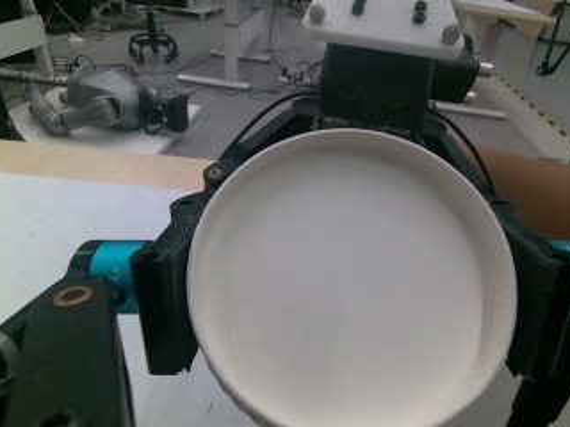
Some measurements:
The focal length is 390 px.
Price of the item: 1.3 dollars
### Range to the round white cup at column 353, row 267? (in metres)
0.08

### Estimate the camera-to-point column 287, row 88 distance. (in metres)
2.75

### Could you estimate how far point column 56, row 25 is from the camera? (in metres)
3.30

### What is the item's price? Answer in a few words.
1.3 dollars

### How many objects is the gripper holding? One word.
One

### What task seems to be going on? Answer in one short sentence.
A gripper is holding a white dish above a table.

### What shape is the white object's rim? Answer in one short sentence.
The rim is round.

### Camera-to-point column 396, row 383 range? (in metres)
0.07

